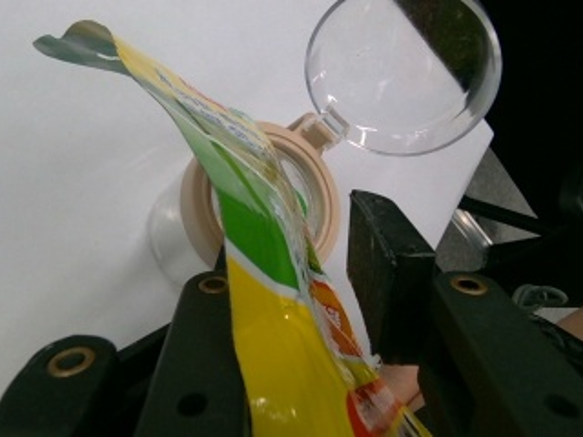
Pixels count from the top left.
Query: Say how far the spot at (95, 193) is from the jar at (201, 217). In mm, please. Just the number.
Result: 104
Query: Depth-wise, which is further back, the jar at (201, 217) or the spot at (429, 162)?
Result: spot at (429, 162)
Query: Find the distance between the spot at (452, 141) and the camera. In mm, please. Just the number.
Result: 180
Query: Compute the depth of the spot at (354, 81) in camera coordinates. In mm, please. Just the number.
Result: 184
Query: Estimate depth: the spot at (95, 193). In mm, please. Just the number.
Result: 234
